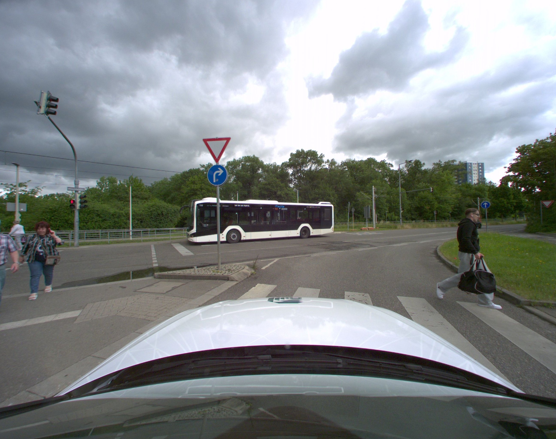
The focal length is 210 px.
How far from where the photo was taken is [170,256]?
9.15m

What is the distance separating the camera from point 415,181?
77662 mm

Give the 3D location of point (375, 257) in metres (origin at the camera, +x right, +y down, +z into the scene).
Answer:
(3.86, 1.49, 8.17)

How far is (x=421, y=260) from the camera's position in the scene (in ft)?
25.0

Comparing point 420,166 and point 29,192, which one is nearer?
point 29,192

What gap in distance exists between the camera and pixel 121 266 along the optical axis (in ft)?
24.0

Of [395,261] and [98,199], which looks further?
[98,199]

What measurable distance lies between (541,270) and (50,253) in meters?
11.3

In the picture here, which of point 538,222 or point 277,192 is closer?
point 538,222

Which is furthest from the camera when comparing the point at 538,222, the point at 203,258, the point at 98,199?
the point at 98,199

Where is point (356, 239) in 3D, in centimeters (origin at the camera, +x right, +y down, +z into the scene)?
(592, 149, 1552)

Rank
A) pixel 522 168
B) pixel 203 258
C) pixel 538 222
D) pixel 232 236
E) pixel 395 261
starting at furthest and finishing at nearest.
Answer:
1. pixel 522 168
2. pixel 538 222
3. pixel 232 236
4. pixel 203 258
5. pixel 395 261

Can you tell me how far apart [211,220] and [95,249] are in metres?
6.31

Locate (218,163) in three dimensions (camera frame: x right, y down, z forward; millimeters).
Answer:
(-1695, -1585, 6060)

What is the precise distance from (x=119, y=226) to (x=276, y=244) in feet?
84.8

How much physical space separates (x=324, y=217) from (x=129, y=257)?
13.9 metres

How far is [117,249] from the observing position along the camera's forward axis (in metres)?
12.1

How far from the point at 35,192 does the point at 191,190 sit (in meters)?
30.7

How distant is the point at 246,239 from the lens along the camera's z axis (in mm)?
14610

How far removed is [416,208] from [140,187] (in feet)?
255

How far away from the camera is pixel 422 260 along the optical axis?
24.4 ft

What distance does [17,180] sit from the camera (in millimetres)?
13180

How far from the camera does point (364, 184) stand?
70500 millimetres
